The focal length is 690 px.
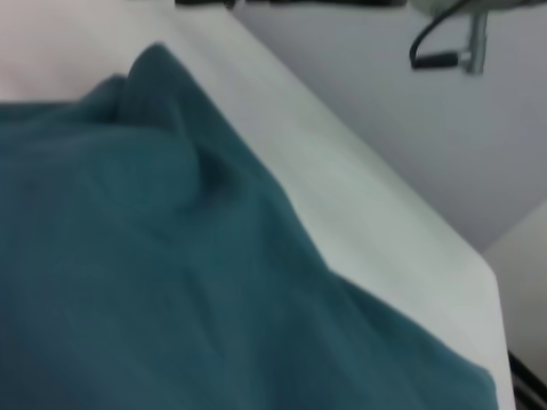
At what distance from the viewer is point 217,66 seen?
547mm

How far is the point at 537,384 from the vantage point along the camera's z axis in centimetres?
272.1

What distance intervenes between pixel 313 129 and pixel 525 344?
2.38 meters

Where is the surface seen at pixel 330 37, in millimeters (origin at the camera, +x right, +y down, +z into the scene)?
(59, -175, 721)

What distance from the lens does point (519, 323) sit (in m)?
2.68

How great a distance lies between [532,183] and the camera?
70.4 centimetres

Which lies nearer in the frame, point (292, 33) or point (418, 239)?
point (418, 239)

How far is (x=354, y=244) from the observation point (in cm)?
47.3

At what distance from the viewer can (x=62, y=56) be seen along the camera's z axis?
1.224 feet

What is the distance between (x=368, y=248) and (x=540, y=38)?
32.4 cm

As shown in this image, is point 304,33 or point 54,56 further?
point 304,33

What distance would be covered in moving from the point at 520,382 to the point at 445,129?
90.67 inches

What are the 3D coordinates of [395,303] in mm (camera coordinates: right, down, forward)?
(79, 63, 448)

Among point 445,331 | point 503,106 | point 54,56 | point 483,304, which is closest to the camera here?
point 54,56

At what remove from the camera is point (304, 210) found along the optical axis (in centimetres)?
45.4

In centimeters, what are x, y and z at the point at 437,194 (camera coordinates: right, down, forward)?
(17.3, -1.1, 73.0)

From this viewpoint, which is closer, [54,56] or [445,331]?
[54,56]

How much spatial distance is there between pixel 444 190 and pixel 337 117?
0.458ft

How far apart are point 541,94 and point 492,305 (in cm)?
22.5

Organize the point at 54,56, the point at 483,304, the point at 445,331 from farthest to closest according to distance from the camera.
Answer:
the point at 483,304 → the point at 445,331 → the point at 54,56

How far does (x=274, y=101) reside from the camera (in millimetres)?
592

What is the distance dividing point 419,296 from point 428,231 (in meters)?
0.15

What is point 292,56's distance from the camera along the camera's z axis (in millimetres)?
737
